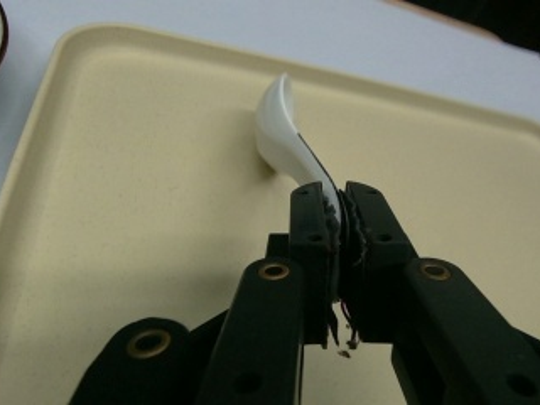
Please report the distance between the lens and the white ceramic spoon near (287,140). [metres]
0.145 meters.

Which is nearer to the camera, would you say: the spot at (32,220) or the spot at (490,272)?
The spot at (32,220).

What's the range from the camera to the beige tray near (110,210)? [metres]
0.145 meters.

